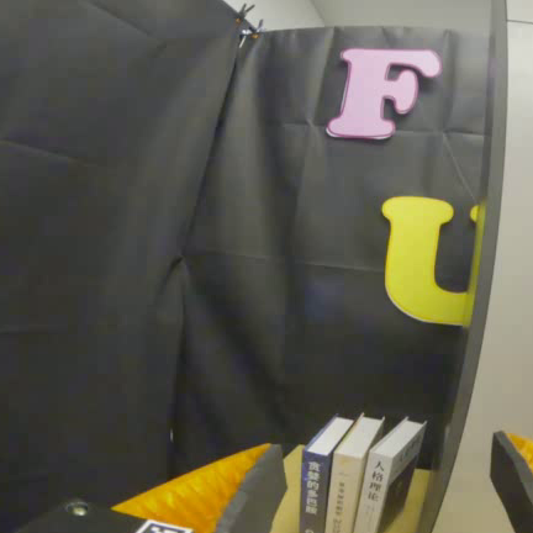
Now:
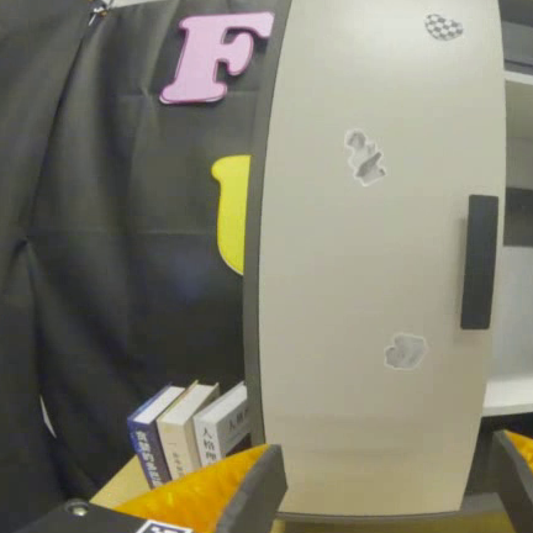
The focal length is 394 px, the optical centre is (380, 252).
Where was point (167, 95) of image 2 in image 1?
[334, 128]
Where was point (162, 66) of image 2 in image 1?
[326, 97]
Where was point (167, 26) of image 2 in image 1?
[326, 56]
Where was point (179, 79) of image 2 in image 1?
[345, 113]
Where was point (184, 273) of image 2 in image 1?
[347, 307]
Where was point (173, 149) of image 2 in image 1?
[340, 183]
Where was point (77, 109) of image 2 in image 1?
[236, 133]
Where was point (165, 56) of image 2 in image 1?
[329, 87]
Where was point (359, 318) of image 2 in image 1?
out of view
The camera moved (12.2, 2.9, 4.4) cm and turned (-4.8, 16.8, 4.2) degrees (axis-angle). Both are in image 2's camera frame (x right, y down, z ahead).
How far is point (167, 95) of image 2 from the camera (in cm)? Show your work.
Match in image 1: (334, 128)
Lens distortion: too large to triangulate
Depth ≈ 84.5 cm
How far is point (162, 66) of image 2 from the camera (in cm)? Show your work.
Match in image 1: (326, 97)
Lens distortion: too large to triangulate
Depth ≈ 83.5 cm
